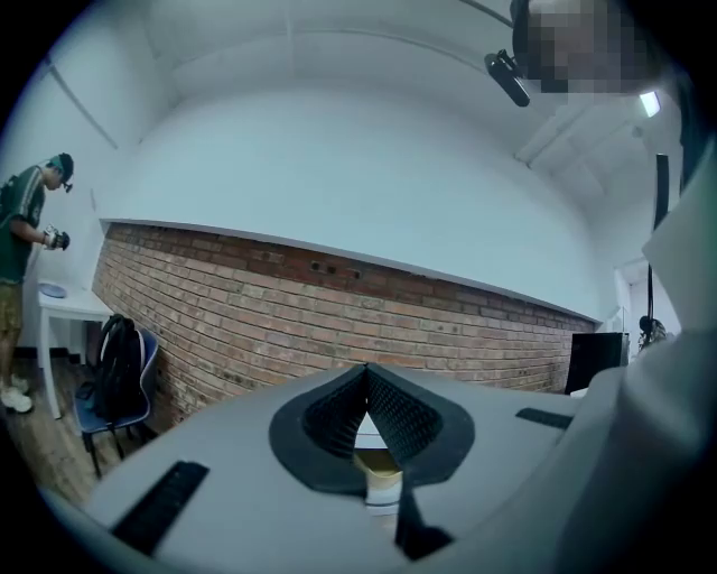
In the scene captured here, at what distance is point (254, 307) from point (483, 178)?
1.512 meters

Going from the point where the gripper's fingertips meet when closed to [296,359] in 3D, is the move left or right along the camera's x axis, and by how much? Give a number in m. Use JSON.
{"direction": "left", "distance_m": 0.285}

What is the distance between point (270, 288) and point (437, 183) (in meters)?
0.988

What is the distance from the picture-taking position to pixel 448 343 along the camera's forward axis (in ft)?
2.495

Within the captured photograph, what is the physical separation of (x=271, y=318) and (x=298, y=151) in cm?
83.4

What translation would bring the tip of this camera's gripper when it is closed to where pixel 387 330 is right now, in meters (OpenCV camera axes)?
(0.109, 0.148, 0.628)

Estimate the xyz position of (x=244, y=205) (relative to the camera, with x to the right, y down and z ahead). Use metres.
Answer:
(-0.512, -0.351, 0.622)

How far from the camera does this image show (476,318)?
807 mm

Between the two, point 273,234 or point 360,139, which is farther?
point 360,139

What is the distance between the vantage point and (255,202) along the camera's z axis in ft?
2.069

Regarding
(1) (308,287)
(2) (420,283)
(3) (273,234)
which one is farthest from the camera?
(2) (420,283)

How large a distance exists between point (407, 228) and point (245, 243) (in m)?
0.772

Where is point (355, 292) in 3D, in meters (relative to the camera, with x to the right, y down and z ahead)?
(-0.023, 0.031, 0.754)

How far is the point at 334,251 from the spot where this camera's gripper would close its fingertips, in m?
0.606

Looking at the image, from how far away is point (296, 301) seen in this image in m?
0.715

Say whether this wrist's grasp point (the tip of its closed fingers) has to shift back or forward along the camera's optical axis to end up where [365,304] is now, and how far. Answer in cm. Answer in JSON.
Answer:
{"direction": "forward", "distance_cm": 63.9}

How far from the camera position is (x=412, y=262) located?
0.668 m

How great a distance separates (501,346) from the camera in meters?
0.798

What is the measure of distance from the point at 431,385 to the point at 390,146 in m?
1.098

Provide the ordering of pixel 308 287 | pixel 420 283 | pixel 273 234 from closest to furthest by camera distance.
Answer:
1. pixel 273 234
2. pixel 308 287
3. pixel 420 283

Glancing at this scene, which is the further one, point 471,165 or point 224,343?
point 471,165

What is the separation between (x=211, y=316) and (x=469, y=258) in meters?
1.263

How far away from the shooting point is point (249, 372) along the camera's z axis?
0.628 metres

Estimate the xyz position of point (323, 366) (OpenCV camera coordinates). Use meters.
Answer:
(-0.161, 0.347, 0.675)

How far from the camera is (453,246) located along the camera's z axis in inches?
28.05

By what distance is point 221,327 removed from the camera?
2.120 feet

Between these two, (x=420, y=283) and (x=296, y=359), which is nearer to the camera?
(x=296, y=359)
